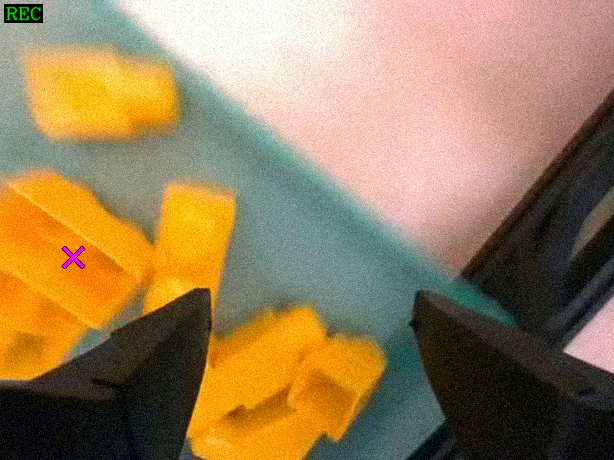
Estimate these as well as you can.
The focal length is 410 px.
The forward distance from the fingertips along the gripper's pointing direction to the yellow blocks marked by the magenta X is 0.07 m.
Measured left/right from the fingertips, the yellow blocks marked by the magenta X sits 0.10 m to the left.
